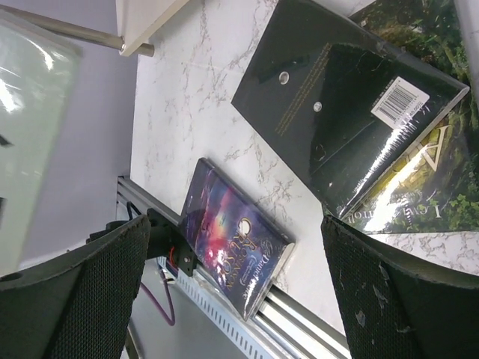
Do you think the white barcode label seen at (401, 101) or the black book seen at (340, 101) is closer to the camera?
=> the white barcode label
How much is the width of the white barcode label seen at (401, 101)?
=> 3.1 cm
